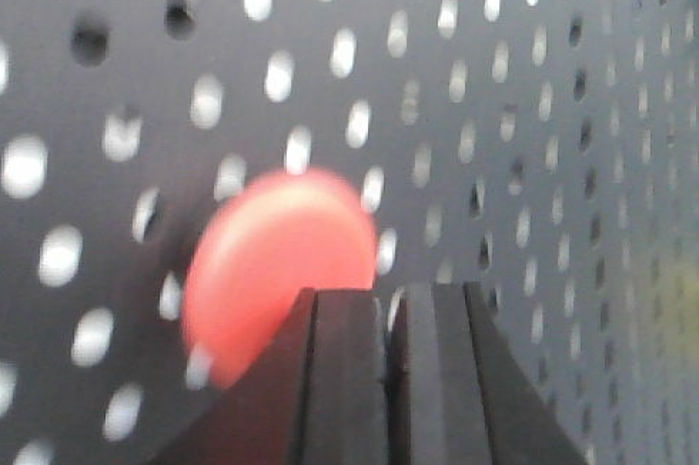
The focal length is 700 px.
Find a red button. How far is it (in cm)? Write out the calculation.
Location: (294, 234)
Endpoints: (183, 324), (358, 202)
Apparent size = √((358 - 183)² + (324 - 202)²) = 213 px
Actual size ≈ 3.7 cm
Depth = focal length × actual size / apparent size = 700 × 3.7 / 213 = 12.2 cm
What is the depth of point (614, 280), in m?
0.226
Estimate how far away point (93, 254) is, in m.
0.125
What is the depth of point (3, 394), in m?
0.114
